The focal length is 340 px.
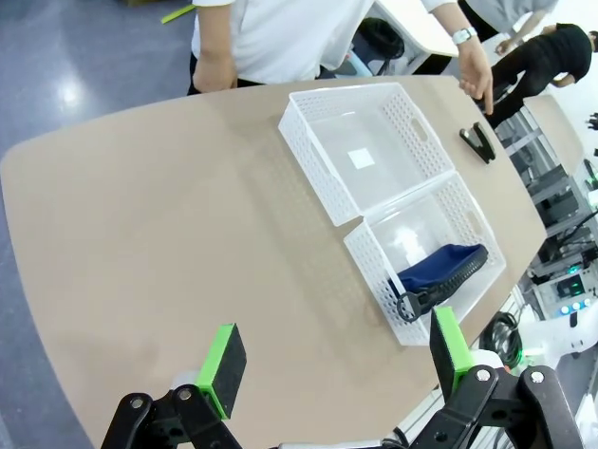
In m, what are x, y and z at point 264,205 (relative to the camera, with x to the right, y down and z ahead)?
(-0.049, -0.027, 0.489)

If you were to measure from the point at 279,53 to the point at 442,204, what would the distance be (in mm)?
450

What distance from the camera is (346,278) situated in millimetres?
505

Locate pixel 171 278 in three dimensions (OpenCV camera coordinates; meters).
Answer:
(-0.154, 0.065, 0.394)

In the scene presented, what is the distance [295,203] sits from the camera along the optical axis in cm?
51.4

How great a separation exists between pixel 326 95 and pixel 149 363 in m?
0.47

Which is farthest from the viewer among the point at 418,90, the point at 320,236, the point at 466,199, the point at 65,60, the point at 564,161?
the point at 564,161

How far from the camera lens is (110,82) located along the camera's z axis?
143.2cm

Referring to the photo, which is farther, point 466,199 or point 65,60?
point 65,60

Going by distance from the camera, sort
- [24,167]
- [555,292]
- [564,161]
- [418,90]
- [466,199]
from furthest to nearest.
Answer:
[555,292]
[564,161]
[418,90]
[466,199]
[24,167]

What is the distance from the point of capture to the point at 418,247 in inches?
23.38

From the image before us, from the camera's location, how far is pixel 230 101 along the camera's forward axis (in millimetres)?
534

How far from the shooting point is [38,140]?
36.8cm

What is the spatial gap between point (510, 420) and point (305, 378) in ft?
1.22

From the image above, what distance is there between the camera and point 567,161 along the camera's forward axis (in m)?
1.80

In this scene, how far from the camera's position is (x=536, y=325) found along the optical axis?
2.598 ft

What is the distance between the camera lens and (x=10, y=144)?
1.10 m

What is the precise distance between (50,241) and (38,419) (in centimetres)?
101.3

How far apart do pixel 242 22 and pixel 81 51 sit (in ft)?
4.81

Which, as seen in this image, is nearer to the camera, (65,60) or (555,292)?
(65,60)

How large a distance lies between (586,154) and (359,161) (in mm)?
3472

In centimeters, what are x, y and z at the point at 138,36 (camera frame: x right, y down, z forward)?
(-91.5, -107.1, 160.7)

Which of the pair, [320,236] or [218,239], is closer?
[218,239]
